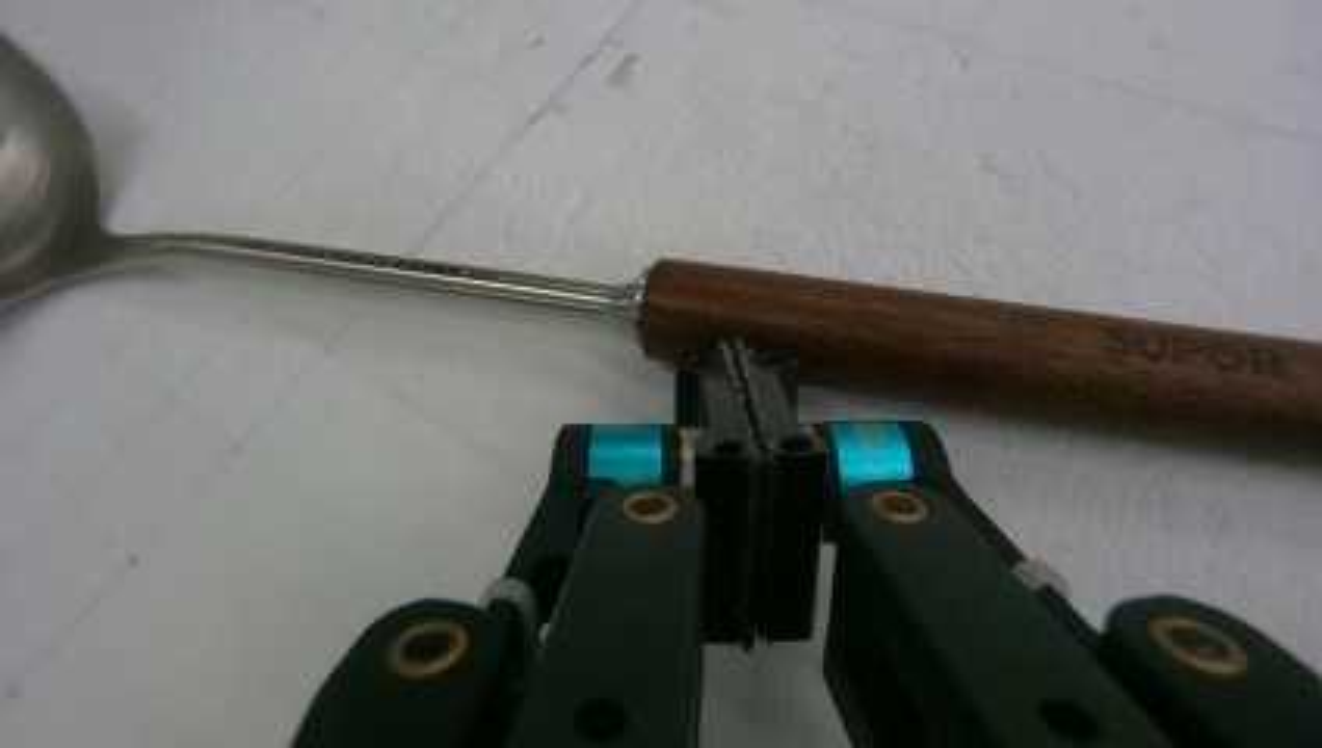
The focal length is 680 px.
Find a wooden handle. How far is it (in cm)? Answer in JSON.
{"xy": [1158, 378], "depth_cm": 9.6}
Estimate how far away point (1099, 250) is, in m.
0.118
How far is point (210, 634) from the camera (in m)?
0.107
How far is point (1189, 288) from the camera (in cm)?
11.3
